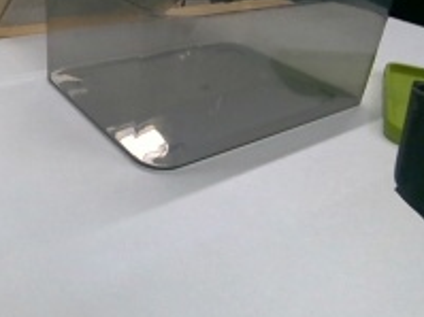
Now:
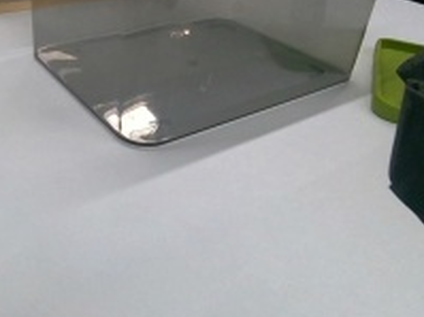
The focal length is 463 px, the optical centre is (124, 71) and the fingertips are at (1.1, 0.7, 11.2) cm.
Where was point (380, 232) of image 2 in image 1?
[398, 258]
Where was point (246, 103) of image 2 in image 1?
[259, 126]
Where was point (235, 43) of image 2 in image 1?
[247, 67]
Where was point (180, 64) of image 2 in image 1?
[192, 88]
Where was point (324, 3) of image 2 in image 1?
[334, 28]
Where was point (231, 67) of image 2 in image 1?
[243, 90]
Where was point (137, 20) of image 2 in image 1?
[153, 43]
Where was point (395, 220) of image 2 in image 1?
[412, 246]
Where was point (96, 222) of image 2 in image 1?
[114, 246]
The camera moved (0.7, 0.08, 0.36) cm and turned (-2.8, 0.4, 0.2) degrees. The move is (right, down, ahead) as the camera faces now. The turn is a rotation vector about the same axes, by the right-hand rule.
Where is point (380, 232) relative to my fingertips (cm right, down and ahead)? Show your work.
Same point in image 1: (398, 258)
Lens distortion: small
With the camera's turn undone = (398, 258) rotated by (2.8, -0.4, -0.2) degrees = (389, 231)
Parallax in x = 389 − 380 = 9 px, too small to triangulate
Depth ≈ 22.5 cm
Right of the camera ≈ 12.6 cm
Down from the camera ≈ 7.9 cm
Offset = (right, down, depth) − fingertips = (12.6, 7.9, 22.5) − (1.1, 0.7, 11.2) = (11.5, 7.2, 11.3) cm
Between the fingers? no
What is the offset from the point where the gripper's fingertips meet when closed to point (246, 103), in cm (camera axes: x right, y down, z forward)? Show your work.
Same point in image 1: (259, 126)
Lens distortion: small
With the camera's turn undone = (259, 126) rotated by (2.8, -0.4, -0.2) degrees = (255, 103)
Parallax in x = 255 − 246 = 9 px, too small to triangulate
Depth ≈ 30.7 cm
Right of the camera = (x − centre x) × depth ÷ focal length = (246 − 124) × 30.7 ÷ 463 = 8.1 cm
Down from the camera = (y − centre y) × depth ÷ focal length = (103 − 71) × 30.7 ÷ 463 = 2.1 cm
Offset = (right, down, depth) − fingertips = (8.1, 2.1, 30.7) − (1.1, 0.7, 11.2) = (7.0, 1.4, 19.5) cm
Between the fingers? no
